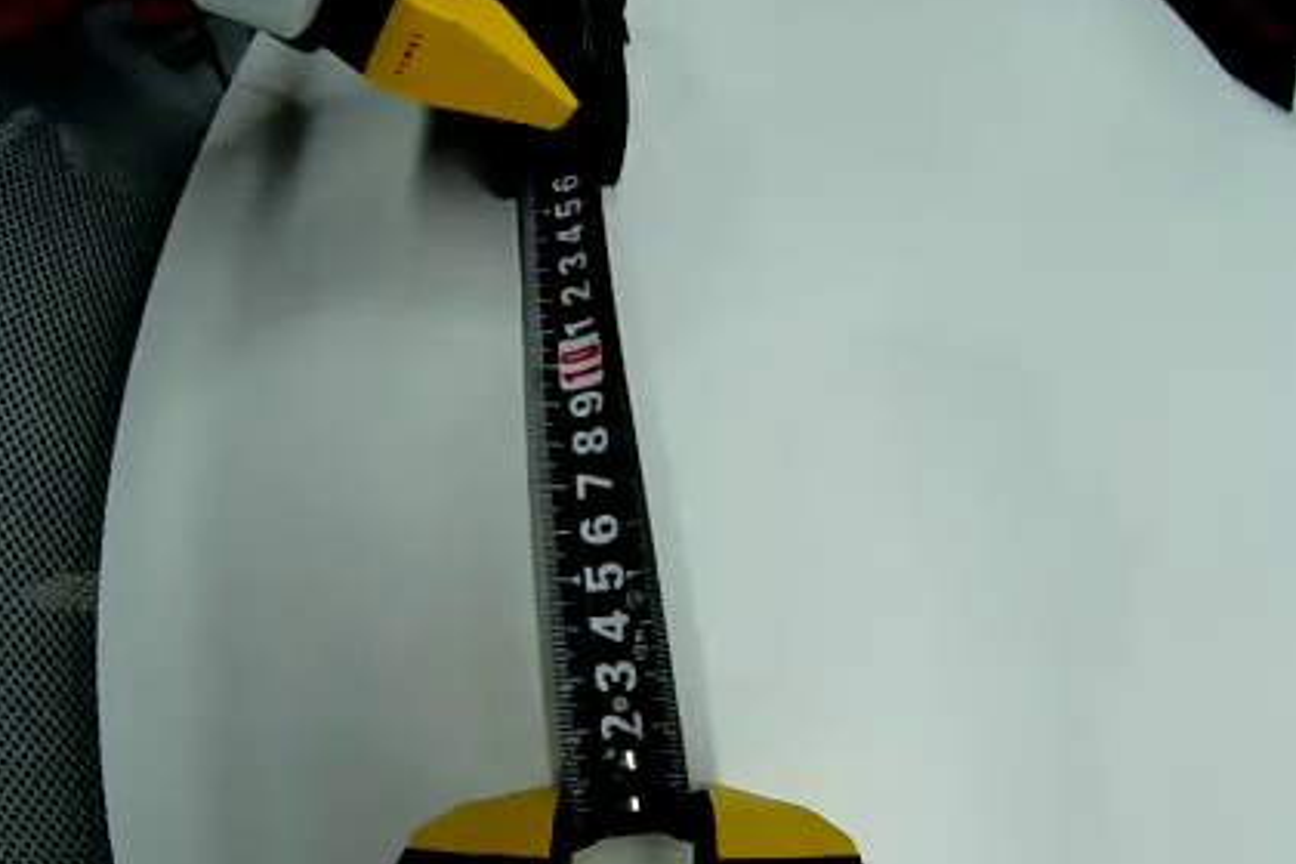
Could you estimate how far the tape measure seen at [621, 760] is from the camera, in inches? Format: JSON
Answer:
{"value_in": 4.3}
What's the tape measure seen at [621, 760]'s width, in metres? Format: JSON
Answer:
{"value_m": 0.022}
